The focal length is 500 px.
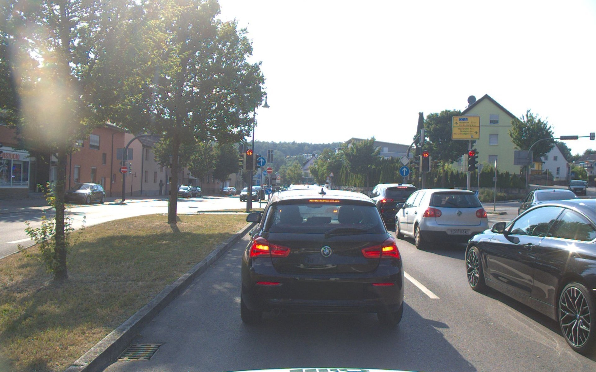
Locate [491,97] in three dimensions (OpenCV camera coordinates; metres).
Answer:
(26.04, -11.20, 69.08)

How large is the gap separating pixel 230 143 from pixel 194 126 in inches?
81.5

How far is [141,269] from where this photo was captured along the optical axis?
7.91m

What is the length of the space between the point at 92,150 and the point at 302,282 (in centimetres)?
4736

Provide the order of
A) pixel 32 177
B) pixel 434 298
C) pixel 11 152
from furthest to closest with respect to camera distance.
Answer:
pixel 32 177
pixel 11 152
pixel 434 298

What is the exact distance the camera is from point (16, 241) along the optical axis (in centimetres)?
1280

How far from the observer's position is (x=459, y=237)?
472 inches

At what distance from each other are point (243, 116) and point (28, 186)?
25.5 meters

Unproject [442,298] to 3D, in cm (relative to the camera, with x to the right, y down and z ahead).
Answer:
(192, 152, 692)

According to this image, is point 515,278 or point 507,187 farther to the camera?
point 507,187

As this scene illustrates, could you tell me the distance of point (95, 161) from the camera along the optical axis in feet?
159

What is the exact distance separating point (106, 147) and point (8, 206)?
22.2 m

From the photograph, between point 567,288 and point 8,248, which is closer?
point 567,288

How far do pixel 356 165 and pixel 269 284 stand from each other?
190 feet

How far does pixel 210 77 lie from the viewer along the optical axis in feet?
55.9

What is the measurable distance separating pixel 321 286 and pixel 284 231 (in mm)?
623

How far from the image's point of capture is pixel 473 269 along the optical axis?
7745 millimetres

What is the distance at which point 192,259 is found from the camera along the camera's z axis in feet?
30.2

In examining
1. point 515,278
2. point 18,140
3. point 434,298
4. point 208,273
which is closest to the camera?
point 434,298

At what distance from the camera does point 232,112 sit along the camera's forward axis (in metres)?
18.9

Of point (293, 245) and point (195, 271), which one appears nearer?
point (293, 245)

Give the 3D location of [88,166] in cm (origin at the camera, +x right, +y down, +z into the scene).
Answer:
(-2004, -145, 4679)

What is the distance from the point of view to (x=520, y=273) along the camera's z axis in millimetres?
8027
